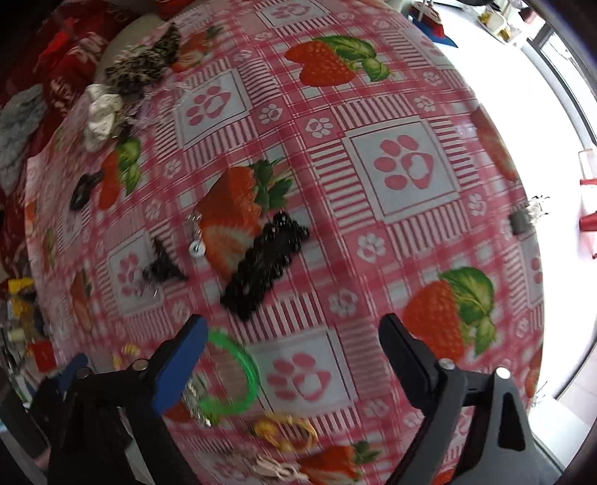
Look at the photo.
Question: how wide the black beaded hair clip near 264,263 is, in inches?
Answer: Around 1.1 inches, I'd say.

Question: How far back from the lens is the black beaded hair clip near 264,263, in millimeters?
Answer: About 153 millimeters from the camera.

